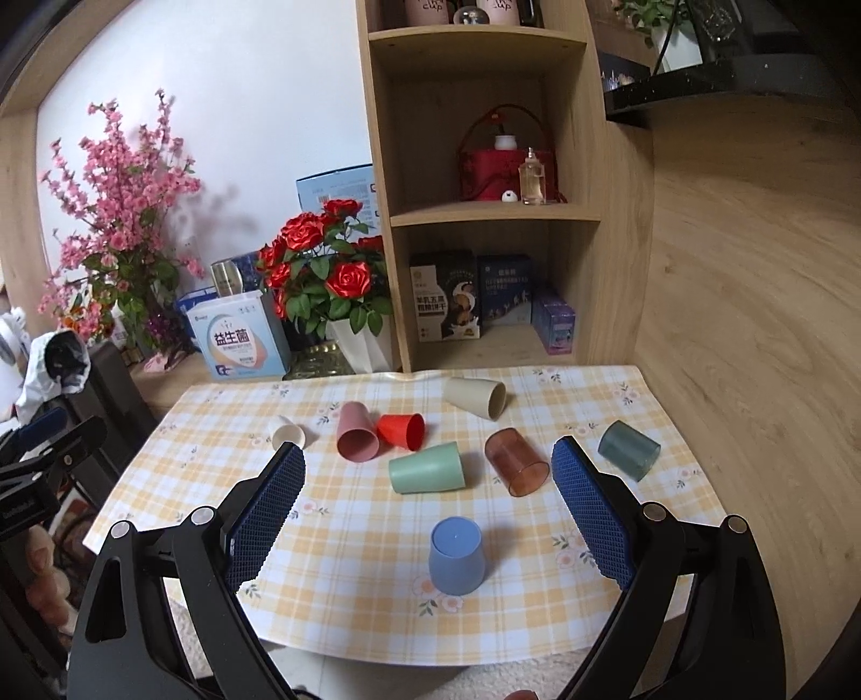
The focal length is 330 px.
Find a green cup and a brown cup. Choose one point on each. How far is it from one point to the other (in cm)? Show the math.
Green cup: pixel (435, 470), depth ≈ 44.6 cm
Brown cup: pixel (518, 465), depth ≈ 42.7 cm
Difference across the image ≈ 11.4 cm
Depth difference = 44.6 - 42.7 = 1.9 cm
Total distance = √(difference across the image² + depth difference²) = √(11.4² + 1.9²) = 11.6 cm
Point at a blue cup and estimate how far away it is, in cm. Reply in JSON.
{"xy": [458, 565], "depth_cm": 28.9}
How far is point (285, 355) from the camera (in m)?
0.869
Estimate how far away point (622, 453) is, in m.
0.434
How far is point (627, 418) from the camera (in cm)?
55.1
